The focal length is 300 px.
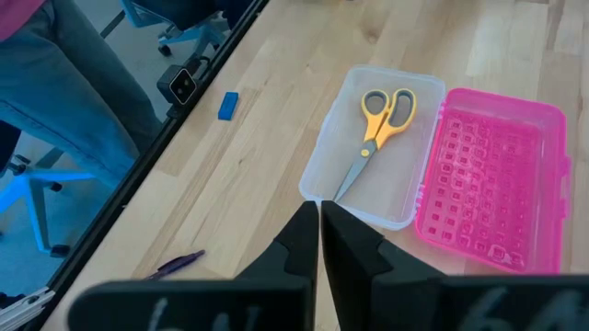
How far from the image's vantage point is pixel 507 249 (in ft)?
1.040

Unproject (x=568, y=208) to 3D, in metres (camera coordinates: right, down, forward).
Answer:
(0.313, 0.050, 0.333)

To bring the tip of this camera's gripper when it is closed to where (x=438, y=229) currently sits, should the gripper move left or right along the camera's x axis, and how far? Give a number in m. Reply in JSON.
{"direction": "right", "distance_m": 0.156}

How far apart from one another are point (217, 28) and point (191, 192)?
1.341 m

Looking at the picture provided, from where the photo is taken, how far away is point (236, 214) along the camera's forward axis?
1.264ft

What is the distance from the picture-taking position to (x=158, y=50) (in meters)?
1.780

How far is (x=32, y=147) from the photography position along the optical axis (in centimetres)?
142.7

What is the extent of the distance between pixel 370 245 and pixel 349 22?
534 millimetres

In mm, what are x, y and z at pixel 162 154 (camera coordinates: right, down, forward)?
(-197, -14, 446)

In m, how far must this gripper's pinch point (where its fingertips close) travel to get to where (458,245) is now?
0.287

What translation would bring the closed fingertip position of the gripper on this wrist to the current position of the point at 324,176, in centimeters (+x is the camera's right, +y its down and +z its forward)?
(3.0, -0.3, 27.9)

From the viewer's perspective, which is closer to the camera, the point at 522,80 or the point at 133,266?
the point at 133,266

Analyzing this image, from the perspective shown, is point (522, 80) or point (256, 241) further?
point (522, 80)

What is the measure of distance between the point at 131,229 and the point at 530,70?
0.607 metres

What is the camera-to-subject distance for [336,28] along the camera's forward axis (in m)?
0.521

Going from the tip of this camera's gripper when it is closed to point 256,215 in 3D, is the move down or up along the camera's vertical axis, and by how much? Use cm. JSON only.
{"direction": "down", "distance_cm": 4.7}

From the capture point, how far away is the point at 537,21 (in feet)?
1.532

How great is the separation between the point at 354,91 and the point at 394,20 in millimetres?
187

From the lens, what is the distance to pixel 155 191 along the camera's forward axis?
418 mm

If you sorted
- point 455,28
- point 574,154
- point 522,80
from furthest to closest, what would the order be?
point 455,28
point 522,80
point 574,154

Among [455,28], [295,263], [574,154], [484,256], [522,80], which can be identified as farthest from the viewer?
[455,28]

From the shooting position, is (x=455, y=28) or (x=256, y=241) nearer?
(x=256, y=241)

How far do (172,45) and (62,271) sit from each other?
1.699m

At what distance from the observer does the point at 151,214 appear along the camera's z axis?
40.2 cm

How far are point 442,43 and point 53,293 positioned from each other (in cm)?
65.2

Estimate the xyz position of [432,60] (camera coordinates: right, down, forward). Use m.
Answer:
(0.217, -0.162, 0.460)

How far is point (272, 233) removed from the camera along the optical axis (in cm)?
36.6
